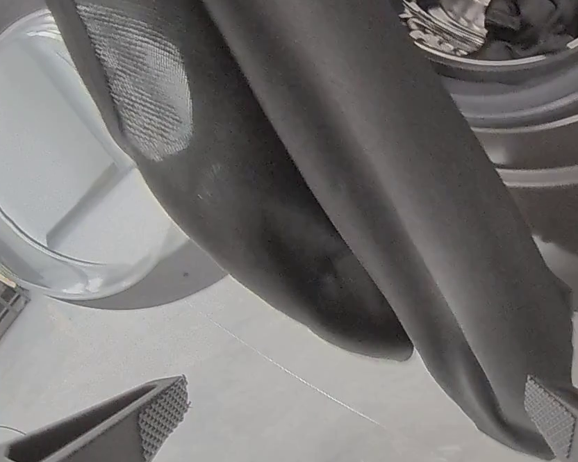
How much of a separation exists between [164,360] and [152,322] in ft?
0.65

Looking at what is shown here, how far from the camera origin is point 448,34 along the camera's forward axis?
18.72 inches

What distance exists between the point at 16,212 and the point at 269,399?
1.522 feet

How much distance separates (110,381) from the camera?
0.93 m

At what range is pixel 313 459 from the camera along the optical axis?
0.47 meters

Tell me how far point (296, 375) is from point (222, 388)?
17.0 centimetres

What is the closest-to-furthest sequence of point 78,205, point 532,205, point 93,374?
point 532,205 → point 78,205 → point 93,374

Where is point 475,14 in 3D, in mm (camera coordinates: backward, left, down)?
(-433, -270, -323)

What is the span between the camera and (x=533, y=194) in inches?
11.11

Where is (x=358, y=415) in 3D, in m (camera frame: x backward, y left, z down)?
(-0.476, -0.091, 0.261)

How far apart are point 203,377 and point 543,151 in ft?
2.35

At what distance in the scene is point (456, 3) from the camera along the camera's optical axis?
44.5cm

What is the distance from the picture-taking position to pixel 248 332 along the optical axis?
74.7 centimetres

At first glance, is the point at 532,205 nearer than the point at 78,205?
Yes

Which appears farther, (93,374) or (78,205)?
(93,374)

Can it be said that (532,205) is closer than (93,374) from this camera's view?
Yes

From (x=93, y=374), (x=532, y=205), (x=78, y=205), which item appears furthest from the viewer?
(x=93, y=374)

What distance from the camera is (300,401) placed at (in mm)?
551

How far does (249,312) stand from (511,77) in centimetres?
67.5

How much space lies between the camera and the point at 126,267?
0.44 m

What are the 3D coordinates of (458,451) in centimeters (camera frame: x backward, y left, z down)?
(-36.0, -18.9, 26.5)

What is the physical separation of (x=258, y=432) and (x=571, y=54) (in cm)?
63.9

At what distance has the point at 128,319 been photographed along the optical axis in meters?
1.13
